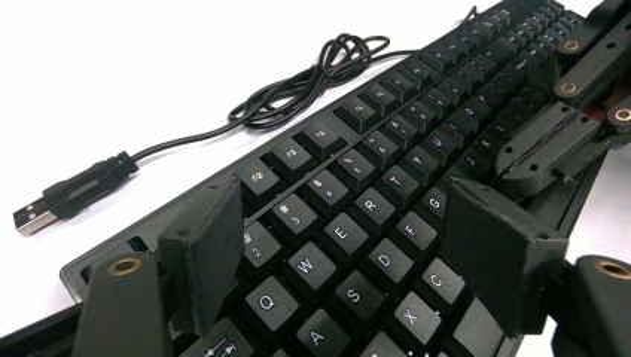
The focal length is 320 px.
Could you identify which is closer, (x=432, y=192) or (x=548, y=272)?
(x=548, y=272)

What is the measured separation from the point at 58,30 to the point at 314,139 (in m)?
0.179

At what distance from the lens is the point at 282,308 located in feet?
0.347

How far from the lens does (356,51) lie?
0.234 m

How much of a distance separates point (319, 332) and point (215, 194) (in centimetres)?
5.8

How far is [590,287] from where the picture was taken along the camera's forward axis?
2.14 inches

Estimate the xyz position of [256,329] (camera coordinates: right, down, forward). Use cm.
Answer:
(-1.9, 4.9, 10.4)

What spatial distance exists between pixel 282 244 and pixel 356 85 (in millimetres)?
132

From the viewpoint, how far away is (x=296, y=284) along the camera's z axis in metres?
0.113

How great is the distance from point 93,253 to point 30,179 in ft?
0.207

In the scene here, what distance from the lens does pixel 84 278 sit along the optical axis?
10.2 centimetres

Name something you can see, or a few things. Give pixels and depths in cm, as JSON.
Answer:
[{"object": "plug", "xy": [70, 197], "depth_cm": 12.6}]

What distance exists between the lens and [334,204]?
13.2 cm

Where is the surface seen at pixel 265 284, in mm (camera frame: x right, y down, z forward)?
(-17, 36, 109)

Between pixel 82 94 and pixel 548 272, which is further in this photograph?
pixel 82 94

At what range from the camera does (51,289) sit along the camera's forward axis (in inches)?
4.52

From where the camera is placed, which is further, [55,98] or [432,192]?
[55,98]

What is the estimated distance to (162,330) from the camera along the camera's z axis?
47 mm
